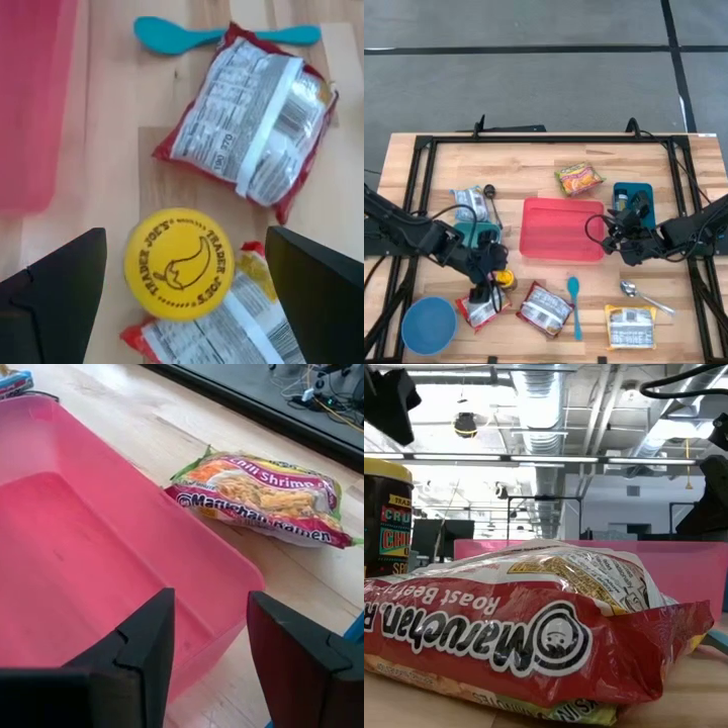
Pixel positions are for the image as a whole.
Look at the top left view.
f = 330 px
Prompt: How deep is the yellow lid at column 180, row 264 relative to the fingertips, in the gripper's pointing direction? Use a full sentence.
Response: The forward distance from the fingertips along the approach axis to the yellow lid at column 180, row 264 is 2.2 cm.

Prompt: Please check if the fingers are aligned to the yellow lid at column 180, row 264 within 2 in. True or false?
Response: True

